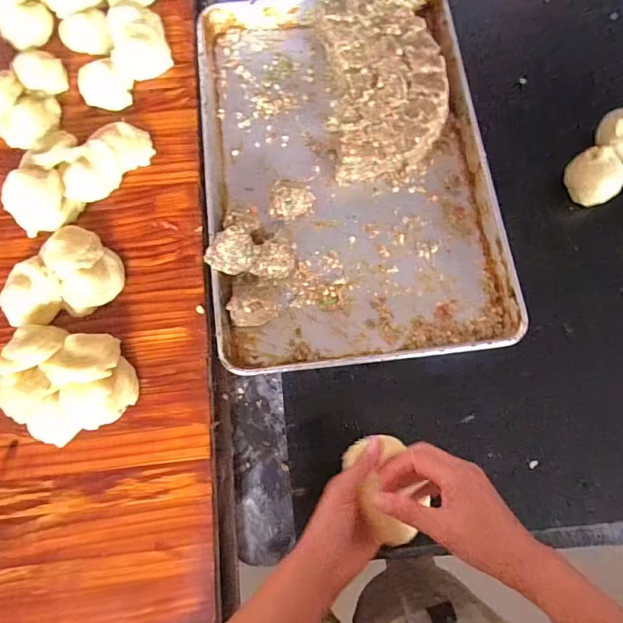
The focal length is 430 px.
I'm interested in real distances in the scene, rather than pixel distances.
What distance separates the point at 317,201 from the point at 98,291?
33.5 centimetres

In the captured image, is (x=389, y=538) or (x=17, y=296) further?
(x=17, y=296)

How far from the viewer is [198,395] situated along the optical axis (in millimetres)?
534

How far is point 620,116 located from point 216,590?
2.758 ft

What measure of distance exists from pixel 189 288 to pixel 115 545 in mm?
321

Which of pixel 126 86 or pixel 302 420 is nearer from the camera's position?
pixel 302 420

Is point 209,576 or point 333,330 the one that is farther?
point 333,330

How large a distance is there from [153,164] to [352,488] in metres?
0.519

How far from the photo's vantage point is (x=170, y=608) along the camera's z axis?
0.484 m

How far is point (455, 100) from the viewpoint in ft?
2.188

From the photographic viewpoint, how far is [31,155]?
0.587 m

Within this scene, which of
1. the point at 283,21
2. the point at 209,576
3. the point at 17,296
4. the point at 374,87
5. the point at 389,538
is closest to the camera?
the point at 389,538

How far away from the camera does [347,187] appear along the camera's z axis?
0.658 meters

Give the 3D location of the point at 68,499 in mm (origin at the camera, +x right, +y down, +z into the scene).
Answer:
(-293, 227, 513)

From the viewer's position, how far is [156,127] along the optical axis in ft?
2.106

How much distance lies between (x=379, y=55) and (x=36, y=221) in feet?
1.811

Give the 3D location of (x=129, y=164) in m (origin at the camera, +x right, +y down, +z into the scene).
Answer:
(-0.263, -0.213, 0.617)

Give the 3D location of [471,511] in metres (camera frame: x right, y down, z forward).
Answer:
(0.131, 0.164, 0.350)

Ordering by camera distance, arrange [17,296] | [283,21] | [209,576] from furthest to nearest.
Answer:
1. [283,21]
2. [17,296]
3. [209,576]

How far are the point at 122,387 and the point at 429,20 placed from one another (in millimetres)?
764

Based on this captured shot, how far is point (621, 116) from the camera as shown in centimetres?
62.6

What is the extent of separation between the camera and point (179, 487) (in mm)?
513

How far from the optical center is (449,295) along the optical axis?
60.9 cm
